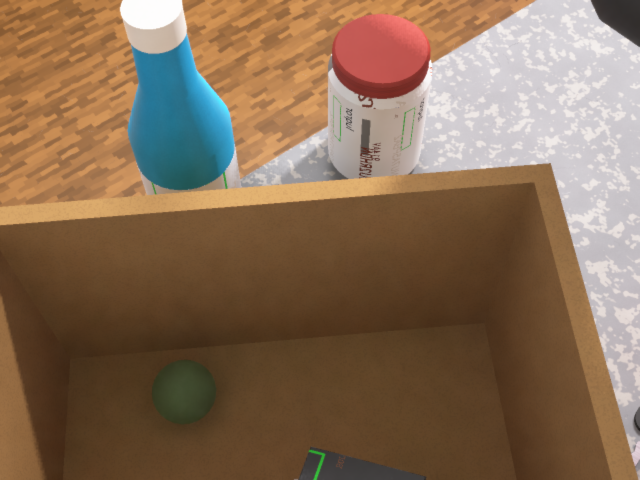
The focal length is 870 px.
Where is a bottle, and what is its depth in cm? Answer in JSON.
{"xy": [175, 107], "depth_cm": 46.7}
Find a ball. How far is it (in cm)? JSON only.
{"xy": [184, 392], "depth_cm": 52.5}
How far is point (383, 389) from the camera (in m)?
0.565
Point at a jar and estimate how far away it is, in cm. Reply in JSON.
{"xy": [378, 96], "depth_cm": 56.1}
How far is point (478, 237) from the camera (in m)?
0.488
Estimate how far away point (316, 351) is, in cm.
57.9
